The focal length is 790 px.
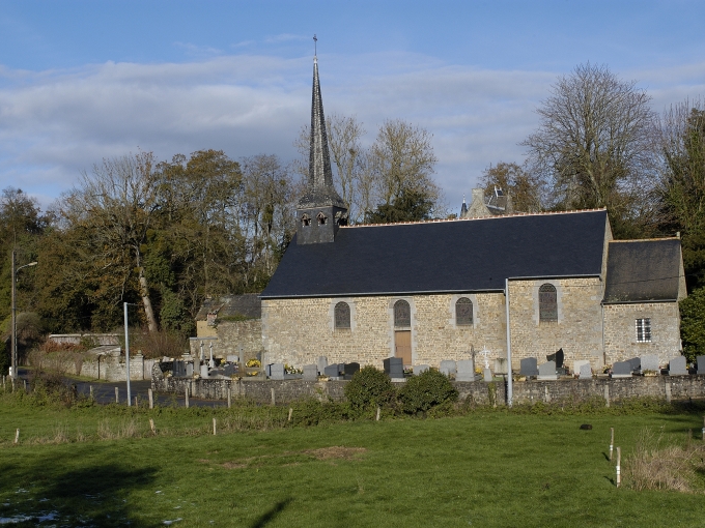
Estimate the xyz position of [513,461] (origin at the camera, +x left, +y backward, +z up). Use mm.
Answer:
(-3471, -16937, -4252)

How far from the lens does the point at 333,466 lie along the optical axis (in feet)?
54.7

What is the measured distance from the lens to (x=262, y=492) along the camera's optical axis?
14445mm

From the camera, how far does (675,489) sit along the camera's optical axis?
13.6 m

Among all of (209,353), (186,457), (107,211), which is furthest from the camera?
(107,211)

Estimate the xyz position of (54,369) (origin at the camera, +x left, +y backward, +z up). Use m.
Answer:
(16.63, -44.12, -5.87)

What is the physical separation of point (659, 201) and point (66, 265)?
3663 cm

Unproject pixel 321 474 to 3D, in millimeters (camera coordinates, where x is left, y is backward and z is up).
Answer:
(614, -15827, -4235)

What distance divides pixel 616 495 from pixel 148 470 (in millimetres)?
9354

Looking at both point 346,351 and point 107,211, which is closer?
point 346,351

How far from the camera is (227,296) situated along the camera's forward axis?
44.8 metres

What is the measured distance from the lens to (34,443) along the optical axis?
2031 centimetres

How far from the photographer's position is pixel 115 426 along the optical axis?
2336cm

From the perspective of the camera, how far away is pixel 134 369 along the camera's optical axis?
1573 inches

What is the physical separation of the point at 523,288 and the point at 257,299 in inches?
628

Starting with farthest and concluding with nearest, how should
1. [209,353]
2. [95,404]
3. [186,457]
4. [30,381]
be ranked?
[209,353]
[30,381]
[95,404]
[186,457]

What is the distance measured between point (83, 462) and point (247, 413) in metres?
7.94

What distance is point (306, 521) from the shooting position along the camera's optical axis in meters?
12.4

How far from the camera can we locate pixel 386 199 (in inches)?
2267

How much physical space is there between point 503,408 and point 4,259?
50531 mm

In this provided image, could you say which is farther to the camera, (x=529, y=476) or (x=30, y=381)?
(x=30, y=381)

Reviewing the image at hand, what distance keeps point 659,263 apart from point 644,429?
15595 mm

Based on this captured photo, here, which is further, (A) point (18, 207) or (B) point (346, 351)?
(A) point (18, 207)
